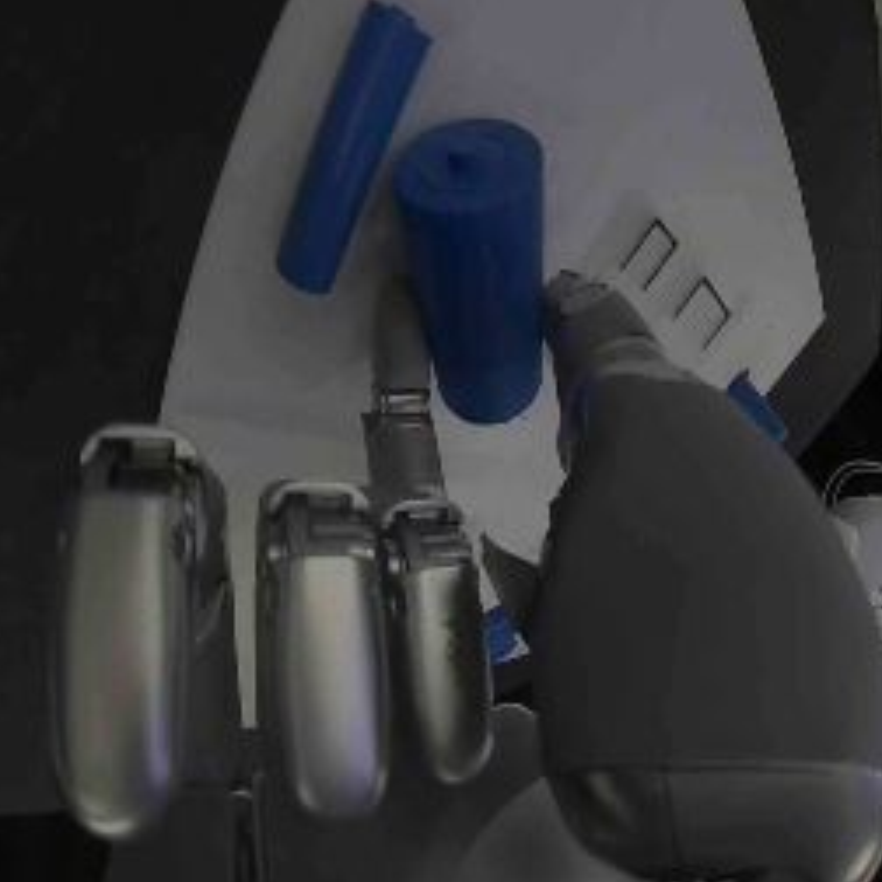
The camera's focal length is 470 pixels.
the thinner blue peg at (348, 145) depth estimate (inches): 3.2
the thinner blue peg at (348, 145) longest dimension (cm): 4.9
